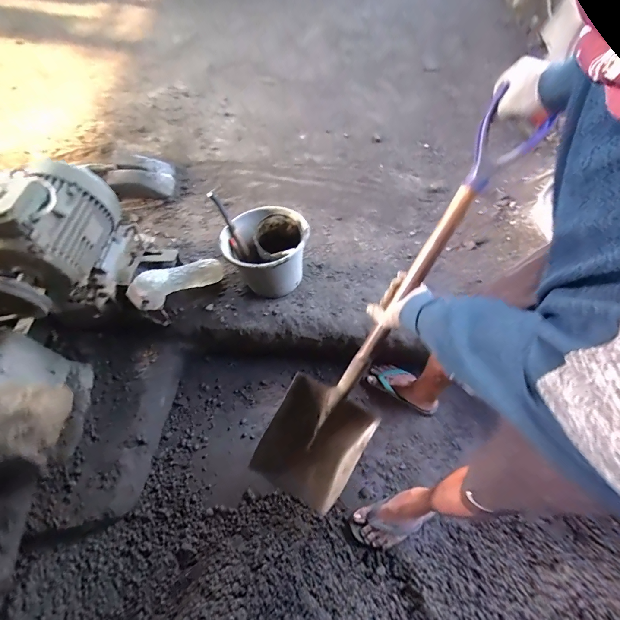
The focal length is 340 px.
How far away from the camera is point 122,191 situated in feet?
4.318

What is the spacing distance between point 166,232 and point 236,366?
0.597m

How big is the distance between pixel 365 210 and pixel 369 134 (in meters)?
0.480

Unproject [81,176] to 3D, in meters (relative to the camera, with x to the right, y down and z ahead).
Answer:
(-0.577, -0.337, 0.851)

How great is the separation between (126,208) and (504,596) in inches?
67.65

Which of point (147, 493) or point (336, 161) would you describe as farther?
point (336, 161)

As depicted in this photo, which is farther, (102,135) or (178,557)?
(102,135)

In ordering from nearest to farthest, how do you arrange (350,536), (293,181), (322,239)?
(350,536)
(322,239)
(293,181)

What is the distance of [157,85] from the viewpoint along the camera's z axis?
173.0 cm

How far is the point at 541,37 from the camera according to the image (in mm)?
1952

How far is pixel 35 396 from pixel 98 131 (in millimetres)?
1646

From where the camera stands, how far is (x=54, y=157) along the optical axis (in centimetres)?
142.7

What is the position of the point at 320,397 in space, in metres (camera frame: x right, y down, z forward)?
(0.025, 0.212, 0.811)

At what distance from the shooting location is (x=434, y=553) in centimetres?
90.0

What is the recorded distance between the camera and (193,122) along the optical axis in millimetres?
1585

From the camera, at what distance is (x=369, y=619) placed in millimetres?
799

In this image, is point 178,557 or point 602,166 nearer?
point 602,166

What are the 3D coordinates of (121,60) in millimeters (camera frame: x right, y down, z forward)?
(-991, -1311, 1766)

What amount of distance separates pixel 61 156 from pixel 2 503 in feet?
5.430

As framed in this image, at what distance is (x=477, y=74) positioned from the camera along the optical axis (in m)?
1.831

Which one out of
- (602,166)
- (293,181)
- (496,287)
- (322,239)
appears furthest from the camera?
(293,181)

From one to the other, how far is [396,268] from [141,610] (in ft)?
3.838

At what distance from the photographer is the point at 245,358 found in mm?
1168
